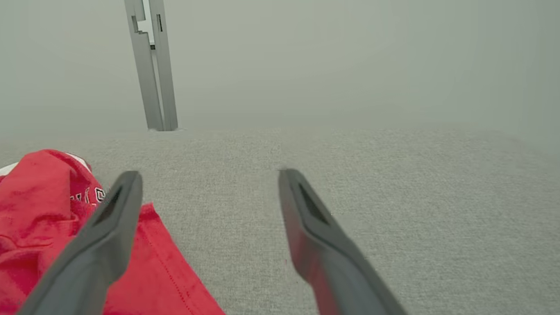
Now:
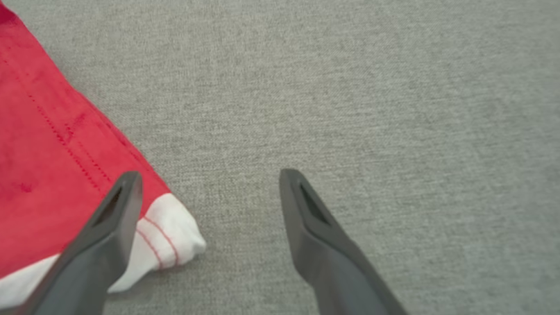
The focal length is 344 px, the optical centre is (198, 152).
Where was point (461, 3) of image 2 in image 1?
[430, 241]
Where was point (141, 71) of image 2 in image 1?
[225, 259]
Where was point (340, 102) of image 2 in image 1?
hidden
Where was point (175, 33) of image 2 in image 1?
[246, 235]
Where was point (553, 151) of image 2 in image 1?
out of view
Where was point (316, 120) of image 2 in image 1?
hidden
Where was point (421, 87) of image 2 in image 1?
[400, 299]
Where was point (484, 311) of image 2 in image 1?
out of view
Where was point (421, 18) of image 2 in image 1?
[403, 249]
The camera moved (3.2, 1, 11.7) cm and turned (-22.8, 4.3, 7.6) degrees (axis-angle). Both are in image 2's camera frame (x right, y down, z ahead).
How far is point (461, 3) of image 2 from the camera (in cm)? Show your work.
Match in image 1: (430, 241)
Lens distortion: small
With the camera's turn undone = (430, 241) rotated by (22.8, -4.3, -7.6) degrees = (393, 73)
Parallax in y = 73 - 3 = 70 px
Pixels from centre = 73 - 152 = -79 px
Depth = (focal length * move down - pixels from centre * move ahead) / parallax = (344 * 1 - (-79) * 11.7) / 70 = (344 - (-924.3)) / 70 = 1268.3 / 70 = 18.1 cm
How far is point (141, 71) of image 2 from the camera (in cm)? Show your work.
Match in image 1: (225, 259)
Lens distortion: small
With the camera's turn undone = (225, 259) rotated by (22.8, -4.3, -7.6) degrees = (203, 116)
Parallax in x = 203 - 141 = 62 px
Pixels from centre = 203 - 198 = 5 px
Depth = (focal length * move right - pixels from centre * move ahead) / parallax = (344 * 3.2 - 5 * 11.7) / 62 = (1100.8 - 58.5) / 62 = 1042.3 / 62 = 16.8 cm
